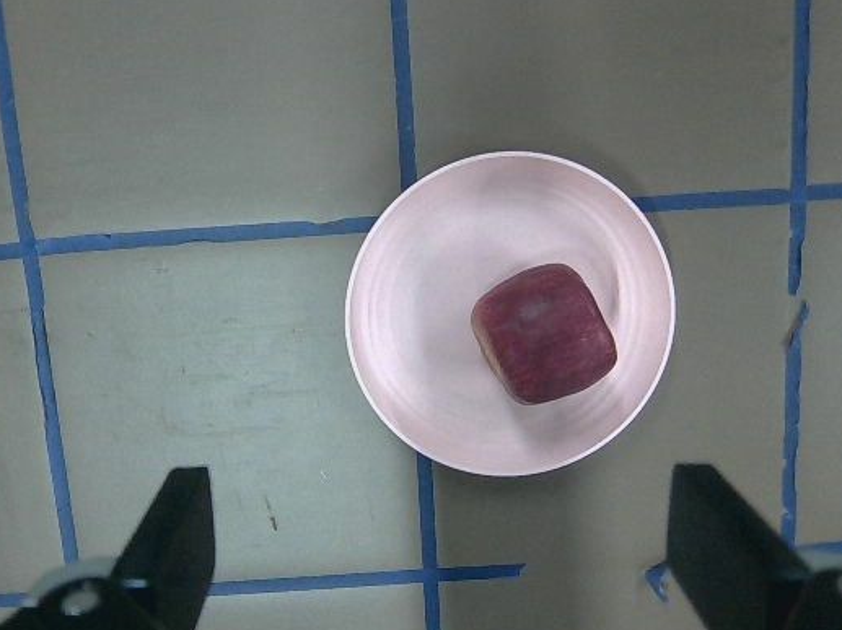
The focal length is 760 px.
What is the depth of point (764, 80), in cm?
45.7
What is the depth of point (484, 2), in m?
0.449
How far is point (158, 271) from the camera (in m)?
0.474
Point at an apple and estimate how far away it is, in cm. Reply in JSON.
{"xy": [543, 331], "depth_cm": 40.1}
